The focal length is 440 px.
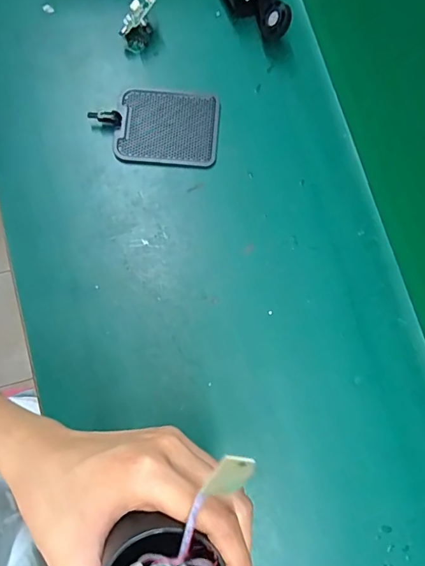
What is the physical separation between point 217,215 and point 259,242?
47 millimetres

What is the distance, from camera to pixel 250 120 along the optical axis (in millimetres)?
472

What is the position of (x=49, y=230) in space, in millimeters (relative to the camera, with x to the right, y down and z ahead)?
(-153, -46, 418)

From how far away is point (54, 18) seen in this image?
0.491 m

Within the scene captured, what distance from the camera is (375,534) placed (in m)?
0.353

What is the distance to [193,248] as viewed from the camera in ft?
1.375

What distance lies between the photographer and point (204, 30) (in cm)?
49.7

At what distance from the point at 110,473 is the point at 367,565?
0.908ft

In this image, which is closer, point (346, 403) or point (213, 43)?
point (346, 403)

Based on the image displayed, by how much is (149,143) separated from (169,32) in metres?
0.133

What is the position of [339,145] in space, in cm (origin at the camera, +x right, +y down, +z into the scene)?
(12.3, -13.1, 46.4)

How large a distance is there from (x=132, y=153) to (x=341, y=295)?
0.240m

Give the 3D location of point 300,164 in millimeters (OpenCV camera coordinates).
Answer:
(85, -112, 456)

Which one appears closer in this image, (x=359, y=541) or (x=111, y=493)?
(x=111, y=493)

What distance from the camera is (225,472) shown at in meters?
0.165

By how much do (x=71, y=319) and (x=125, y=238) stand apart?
91mm

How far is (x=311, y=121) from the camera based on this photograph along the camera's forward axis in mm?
472

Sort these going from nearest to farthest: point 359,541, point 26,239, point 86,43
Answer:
point 359,541, point 26,239, point 86,43

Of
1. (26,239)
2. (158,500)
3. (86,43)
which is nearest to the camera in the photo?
(158,500)

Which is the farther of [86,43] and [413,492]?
[86,43]

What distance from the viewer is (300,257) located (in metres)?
0.424

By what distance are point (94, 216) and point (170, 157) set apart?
3.68 inches

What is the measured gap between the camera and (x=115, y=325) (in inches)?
15.60
